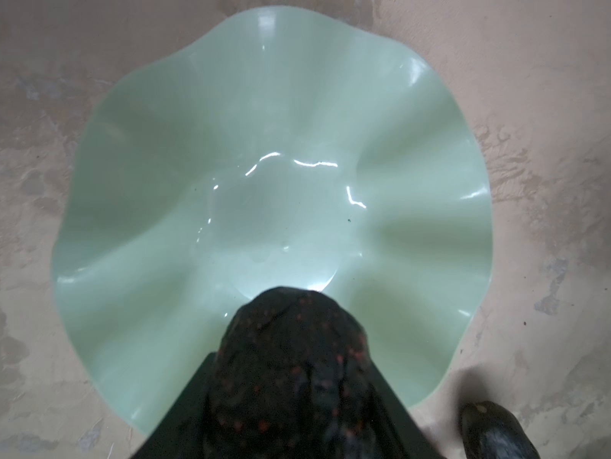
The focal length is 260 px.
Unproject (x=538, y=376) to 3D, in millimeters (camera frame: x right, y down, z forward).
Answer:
(248, 146, 299)

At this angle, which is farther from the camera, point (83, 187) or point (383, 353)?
point (383, 353)

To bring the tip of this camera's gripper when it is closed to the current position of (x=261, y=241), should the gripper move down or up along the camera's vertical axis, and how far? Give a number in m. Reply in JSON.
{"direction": "up", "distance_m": 0.040}

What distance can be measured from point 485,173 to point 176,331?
203 millimetres

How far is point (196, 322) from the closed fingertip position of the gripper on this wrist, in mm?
100

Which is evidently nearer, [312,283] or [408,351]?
[408,351]

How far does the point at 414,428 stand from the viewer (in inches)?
2.46

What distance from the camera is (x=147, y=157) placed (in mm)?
119

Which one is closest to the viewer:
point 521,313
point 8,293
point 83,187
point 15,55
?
point 83,187

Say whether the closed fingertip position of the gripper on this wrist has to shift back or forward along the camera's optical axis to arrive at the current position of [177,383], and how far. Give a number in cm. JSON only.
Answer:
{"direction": "forward", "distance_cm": 5.6}

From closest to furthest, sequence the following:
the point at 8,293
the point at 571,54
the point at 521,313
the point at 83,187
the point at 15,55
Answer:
the point at 83,187 → the point at 15,55 → the point at 8,293 → the point at 571,54 → the point at 521,313

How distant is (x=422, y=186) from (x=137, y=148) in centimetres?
15.8

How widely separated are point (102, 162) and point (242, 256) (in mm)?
100

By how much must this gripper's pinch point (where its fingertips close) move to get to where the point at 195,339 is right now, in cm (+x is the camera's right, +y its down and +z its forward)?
(-6.6, 1.9, 7.2)

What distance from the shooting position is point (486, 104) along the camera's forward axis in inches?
8.42

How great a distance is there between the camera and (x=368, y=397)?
72 millimetres

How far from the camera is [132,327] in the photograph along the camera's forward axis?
0.446 feet

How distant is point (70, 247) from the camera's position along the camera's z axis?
0.10 m

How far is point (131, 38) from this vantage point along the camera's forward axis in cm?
14.3

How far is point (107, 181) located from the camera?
0.11 meters

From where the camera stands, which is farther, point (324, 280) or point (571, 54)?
point (571, 54)

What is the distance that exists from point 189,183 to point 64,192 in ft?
0.27

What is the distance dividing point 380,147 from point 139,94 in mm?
128

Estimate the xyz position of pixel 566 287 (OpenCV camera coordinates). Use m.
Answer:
(0.262, 0.054, 0.281)

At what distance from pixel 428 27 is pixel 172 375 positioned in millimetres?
278

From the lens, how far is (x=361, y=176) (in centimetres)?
18.4

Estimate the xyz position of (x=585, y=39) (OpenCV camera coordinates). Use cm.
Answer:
(23.0, -14.6, 22.6)
